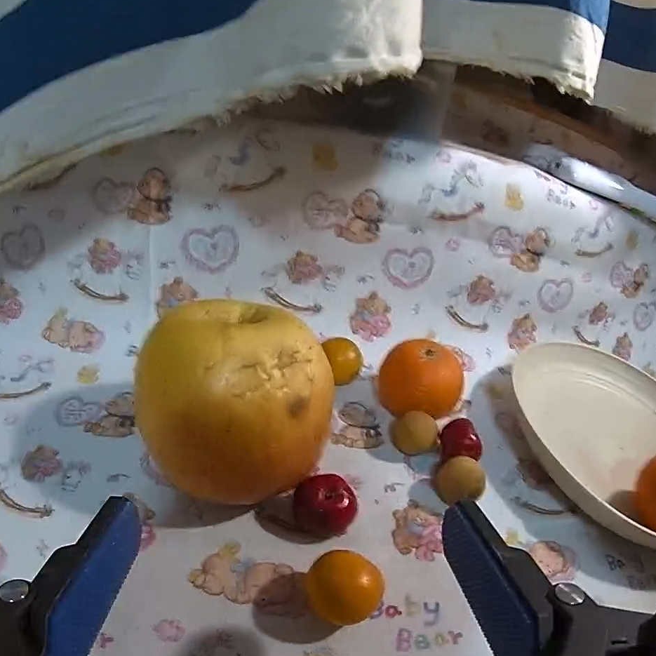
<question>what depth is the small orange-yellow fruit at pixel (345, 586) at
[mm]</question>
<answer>132 mm.</answer>
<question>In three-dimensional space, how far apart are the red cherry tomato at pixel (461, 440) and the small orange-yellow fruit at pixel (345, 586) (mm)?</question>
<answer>104 mm.</answer>
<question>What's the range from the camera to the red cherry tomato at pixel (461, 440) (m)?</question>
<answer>0.201 m.</answer>
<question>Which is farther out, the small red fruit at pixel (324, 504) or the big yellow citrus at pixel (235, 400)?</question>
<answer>The small red fruit.</answer>
